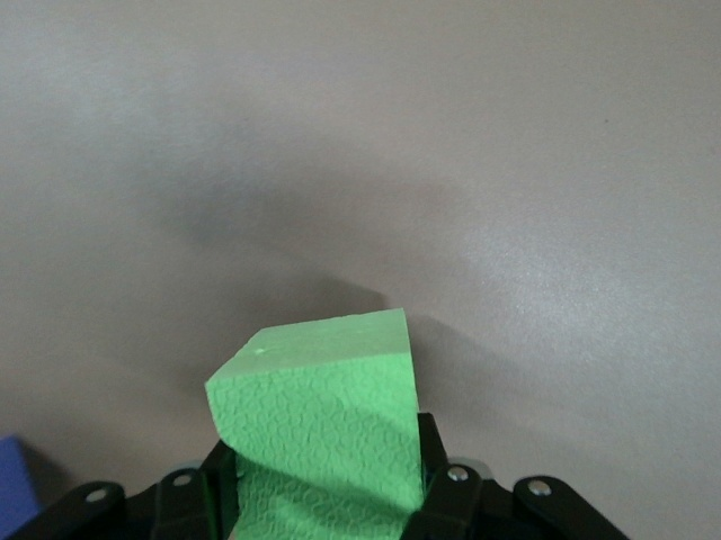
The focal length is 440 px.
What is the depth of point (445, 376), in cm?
19.7
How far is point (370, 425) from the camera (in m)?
0.130
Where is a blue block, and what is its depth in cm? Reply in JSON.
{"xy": [18, 503], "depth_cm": 21.3}
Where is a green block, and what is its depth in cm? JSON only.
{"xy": [313, 404], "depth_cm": 13.0}
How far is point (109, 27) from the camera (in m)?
0.201
